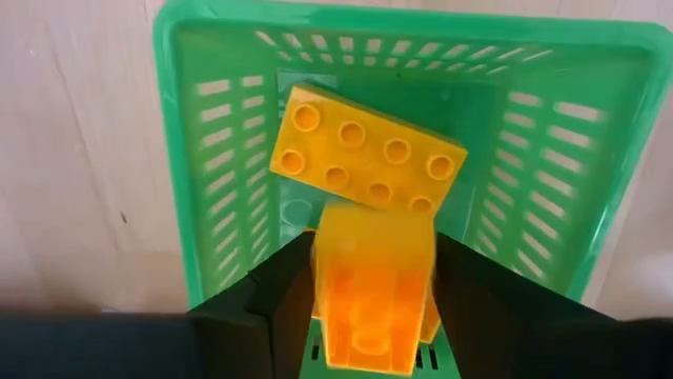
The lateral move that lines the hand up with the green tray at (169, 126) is 5.4 cm left.
